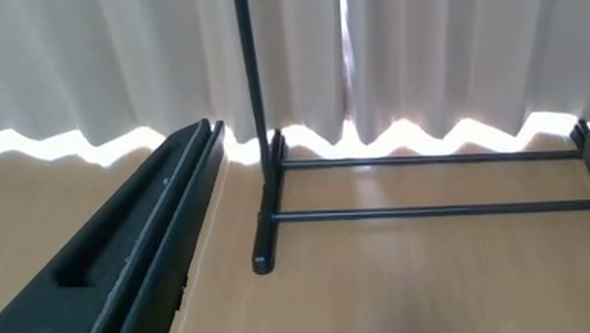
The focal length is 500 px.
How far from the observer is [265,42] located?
1106 mm

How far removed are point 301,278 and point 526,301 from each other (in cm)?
41.4

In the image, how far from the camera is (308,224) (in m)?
1.061

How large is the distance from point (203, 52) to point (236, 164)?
0.270 metres

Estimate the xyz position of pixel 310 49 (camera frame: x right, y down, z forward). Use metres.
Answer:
(0.035, -0.257, 1.095)

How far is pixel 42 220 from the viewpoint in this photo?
1.182m

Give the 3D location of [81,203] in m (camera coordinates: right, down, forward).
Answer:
(-0.473, 0.081, 1.206)

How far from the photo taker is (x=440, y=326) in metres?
0.845

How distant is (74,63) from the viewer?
46.91 inches

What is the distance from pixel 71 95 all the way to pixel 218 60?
36.1 centimetres

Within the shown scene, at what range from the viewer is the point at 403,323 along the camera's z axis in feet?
2.825

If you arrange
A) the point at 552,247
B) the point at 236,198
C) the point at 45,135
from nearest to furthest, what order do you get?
the point at 552,247 → the point at 236,198 → the point at 45,135

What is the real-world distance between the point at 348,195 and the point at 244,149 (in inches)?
11.97

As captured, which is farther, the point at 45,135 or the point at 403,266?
the point at 45,135

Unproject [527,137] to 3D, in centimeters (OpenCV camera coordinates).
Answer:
(56.5, -7.2, 115.5)

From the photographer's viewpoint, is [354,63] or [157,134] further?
[157,134]

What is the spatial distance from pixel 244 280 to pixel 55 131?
0.683m

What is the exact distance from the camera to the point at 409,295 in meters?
0.900

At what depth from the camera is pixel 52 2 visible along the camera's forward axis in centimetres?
109.6

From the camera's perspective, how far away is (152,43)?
1.119 m

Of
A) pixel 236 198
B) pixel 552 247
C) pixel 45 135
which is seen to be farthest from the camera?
pixel 45 135

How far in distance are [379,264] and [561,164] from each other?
506 mm

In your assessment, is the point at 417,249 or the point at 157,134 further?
the point at 157,134
